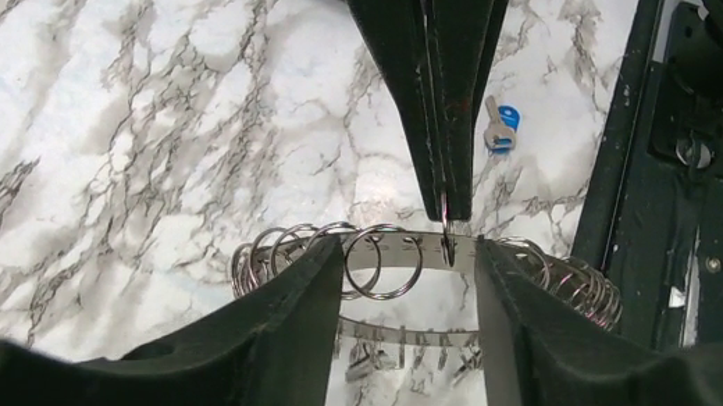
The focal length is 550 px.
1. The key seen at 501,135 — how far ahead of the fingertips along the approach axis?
231 mm
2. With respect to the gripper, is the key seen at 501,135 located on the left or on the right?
Right
